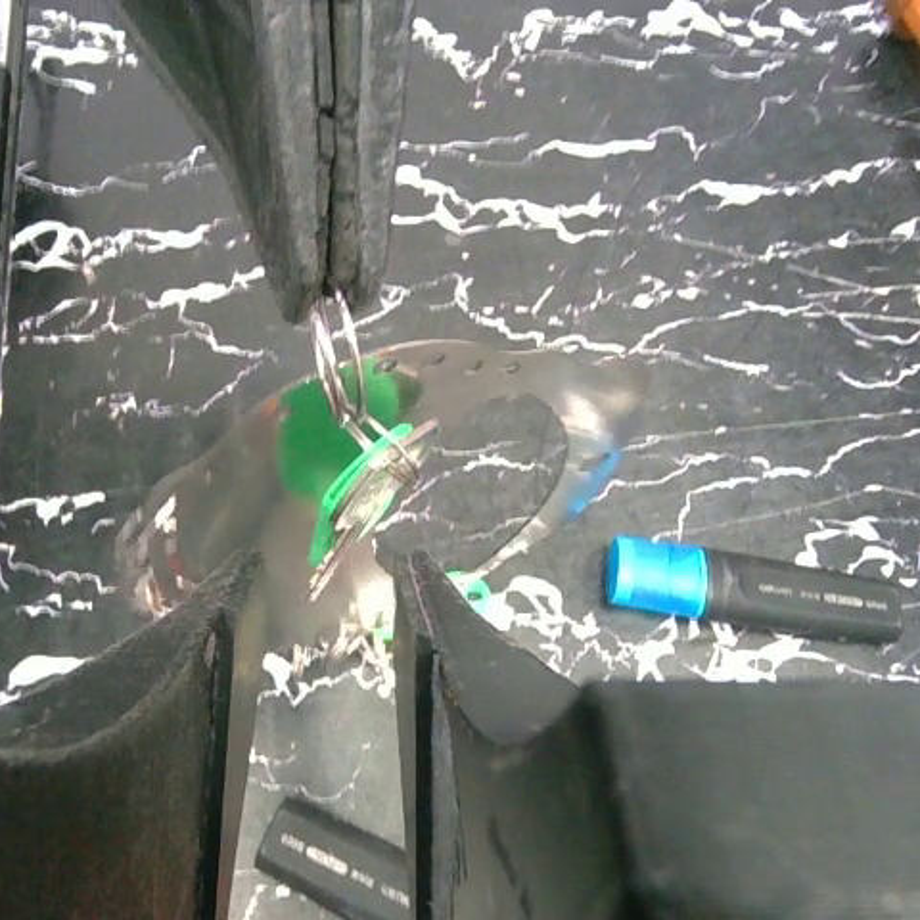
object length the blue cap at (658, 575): 3.5 cm
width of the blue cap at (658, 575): 2.5 cm
